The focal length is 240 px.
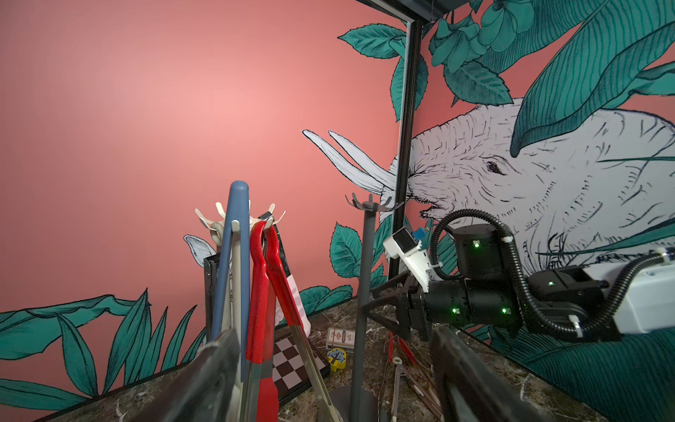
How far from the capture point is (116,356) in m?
0.515

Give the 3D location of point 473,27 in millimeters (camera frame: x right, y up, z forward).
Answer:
(422, 493, 701)

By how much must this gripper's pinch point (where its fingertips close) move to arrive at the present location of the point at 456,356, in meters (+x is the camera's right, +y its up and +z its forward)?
(0.040, 0.005, -0.019)

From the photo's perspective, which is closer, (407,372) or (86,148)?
(86,148)

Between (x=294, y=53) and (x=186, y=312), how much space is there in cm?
69.7

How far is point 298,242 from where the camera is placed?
2.472 ft

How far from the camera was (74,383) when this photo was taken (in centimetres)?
48.0

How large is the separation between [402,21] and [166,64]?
0.764m

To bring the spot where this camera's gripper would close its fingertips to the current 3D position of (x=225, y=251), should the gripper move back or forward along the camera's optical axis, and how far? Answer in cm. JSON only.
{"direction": "forward", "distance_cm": 12.3}

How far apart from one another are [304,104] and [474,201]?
1.955 feet

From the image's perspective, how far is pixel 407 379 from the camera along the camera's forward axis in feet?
1.829

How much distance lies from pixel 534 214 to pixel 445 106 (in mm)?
406

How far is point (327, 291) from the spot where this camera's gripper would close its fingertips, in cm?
79.3

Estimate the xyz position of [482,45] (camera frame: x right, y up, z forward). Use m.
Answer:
(0.438, 0.433, 0.685)

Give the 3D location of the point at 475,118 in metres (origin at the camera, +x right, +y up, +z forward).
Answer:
(0.439, 0.245, 0.720)

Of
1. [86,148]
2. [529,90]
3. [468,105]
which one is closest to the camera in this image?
[86,148]

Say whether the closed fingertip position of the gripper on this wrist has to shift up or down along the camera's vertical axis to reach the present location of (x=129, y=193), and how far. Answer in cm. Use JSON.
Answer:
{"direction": "up", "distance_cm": 7.2}

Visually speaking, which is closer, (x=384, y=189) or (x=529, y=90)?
(x=529, y=90)

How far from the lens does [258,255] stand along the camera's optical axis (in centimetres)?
22.9

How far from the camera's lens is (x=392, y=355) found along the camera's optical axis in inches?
24.54

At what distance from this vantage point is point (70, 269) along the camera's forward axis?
456 mm

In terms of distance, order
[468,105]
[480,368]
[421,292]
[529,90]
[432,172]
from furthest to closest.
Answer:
[432,172], [468,105], [529,90], [421,292], [480,368]

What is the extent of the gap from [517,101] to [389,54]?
1.416ft

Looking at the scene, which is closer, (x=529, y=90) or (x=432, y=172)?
(x=529, y=90)

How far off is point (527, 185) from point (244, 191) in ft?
2.399

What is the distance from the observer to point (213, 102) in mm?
560

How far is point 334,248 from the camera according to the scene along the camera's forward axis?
841 millimetres
